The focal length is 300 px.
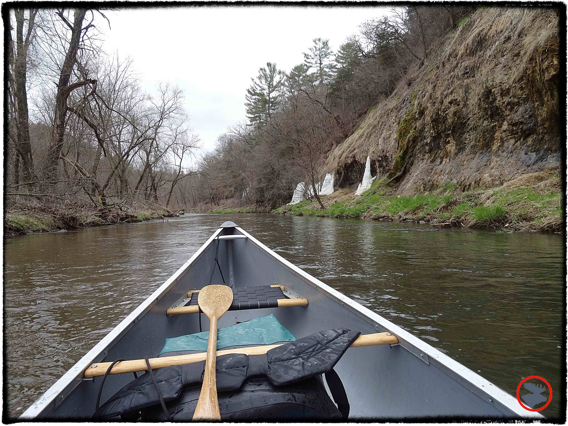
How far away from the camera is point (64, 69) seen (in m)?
8.98

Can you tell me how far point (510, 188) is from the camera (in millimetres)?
6363

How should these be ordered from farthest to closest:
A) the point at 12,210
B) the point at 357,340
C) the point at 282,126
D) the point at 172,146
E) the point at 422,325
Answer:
the point at 282,126 > the point at 172,146 > the point at 12,210 > the point at 422,325 > the point at 357,340

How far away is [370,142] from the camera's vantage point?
53.2 feet

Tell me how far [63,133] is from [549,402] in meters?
12.1

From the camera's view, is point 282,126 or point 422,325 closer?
point 422,325

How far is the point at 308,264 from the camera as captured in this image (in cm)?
414

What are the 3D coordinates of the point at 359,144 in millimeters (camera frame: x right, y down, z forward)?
(4293, -3898, 17375)

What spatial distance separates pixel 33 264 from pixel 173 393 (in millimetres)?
4796

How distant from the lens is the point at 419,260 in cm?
396

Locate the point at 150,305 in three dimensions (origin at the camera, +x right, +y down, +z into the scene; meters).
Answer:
(-0.71, 0.49, 1.61)

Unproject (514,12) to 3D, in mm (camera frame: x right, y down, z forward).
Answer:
(5814, -5076, 7703)

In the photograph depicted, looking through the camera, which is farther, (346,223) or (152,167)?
(152,167)

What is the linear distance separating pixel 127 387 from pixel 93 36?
9886 mm

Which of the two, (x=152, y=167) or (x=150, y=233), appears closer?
(x=150, y=233)

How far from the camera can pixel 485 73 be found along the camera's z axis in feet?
27.2

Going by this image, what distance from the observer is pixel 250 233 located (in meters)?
8.27

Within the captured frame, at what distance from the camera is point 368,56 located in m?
18.2

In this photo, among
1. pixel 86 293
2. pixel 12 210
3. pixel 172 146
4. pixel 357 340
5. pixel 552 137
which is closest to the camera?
pixel 357 340

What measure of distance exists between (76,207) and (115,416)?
34.5 ft

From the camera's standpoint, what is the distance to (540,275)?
9.84ft

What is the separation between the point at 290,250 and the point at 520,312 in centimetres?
357

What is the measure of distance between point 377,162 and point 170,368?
48.5 feet
